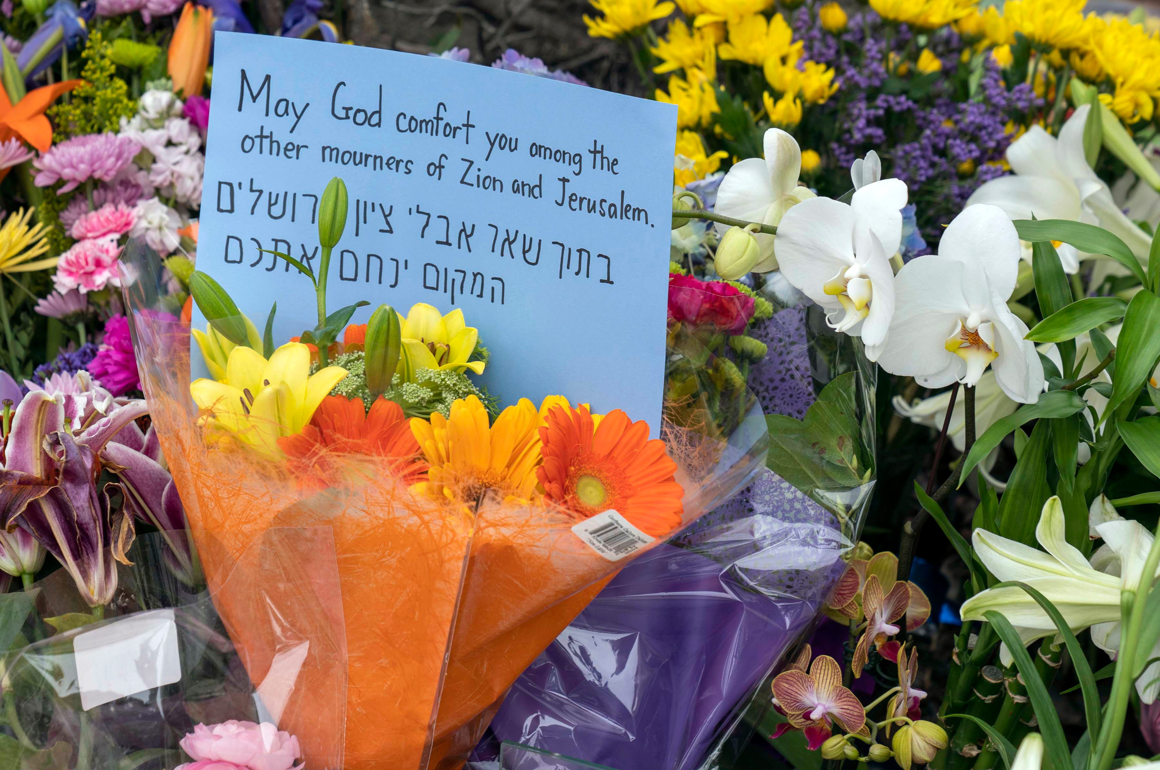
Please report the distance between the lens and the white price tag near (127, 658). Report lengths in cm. Around 68.3 centimeters.
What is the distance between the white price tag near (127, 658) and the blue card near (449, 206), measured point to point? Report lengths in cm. Around 35.8 centimeters.
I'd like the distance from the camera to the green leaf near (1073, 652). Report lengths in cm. Around 65.0 centimeters.
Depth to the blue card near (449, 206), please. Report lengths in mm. Around 805 millimeters.
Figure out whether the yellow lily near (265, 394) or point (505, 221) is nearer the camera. The yellow lily near (265, 394).
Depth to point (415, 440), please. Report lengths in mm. Around 688 millimeters.
